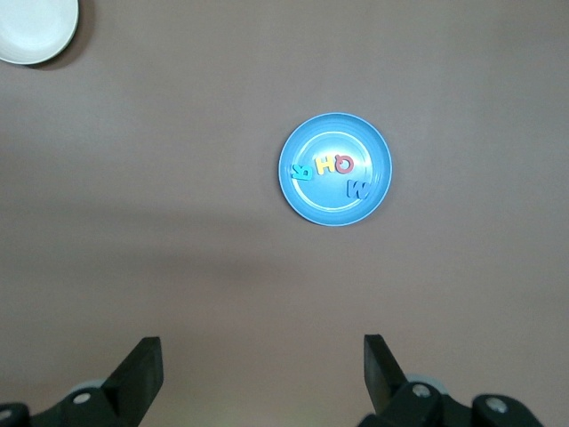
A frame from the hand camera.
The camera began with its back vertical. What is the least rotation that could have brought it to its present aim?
83°

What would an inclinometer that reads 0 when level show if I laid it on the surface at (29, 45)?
6°

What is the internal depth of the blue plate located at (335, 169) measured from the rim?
0.017 meters

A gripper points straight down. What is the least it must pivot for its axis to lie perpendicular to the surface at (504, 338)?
0°

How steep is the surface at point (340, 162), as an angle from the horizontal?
2°

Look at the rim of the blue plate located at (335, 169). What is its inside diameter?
0.186 meters

